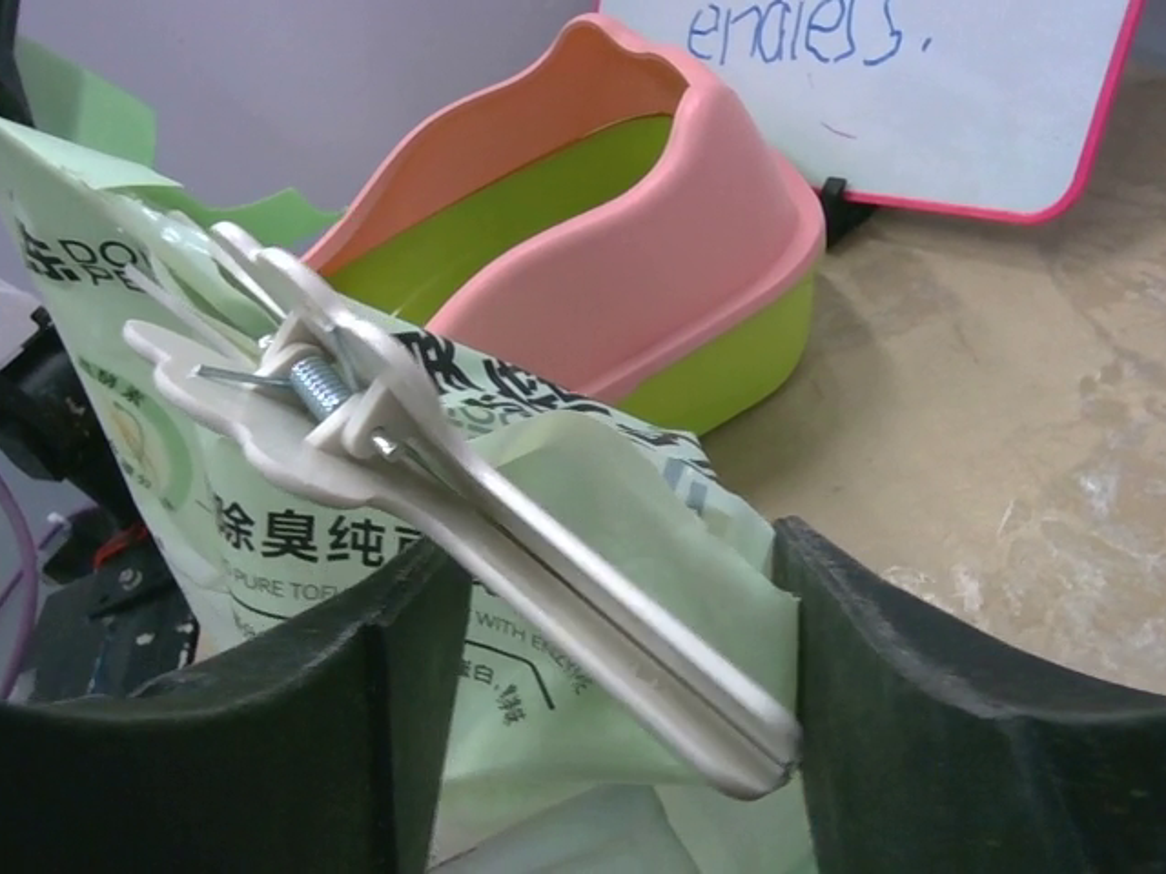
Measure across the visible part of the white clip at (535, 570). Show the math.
True size: about 8.3 cm
Endpoints: (265, 355), (789, 772)
Apparent size = sqrt((789 - 265)^2 + (772 - 355)^2) = 670 px
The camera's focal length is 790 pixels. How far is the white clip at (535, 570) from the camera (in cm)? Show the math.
Distance = focal length * true size / apparent size = 790 * 8.3 / 670 = 9.8 cm
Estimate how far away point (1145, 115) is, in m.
0.488
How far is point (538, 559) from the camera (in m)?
0.097
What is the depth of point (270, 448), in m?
0.096
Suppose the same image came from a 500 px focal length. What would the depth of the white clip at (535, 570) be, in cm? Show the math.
Distance = focal length * true size / apparent size = 500 * 8.3 / 670 = 6.2 cm
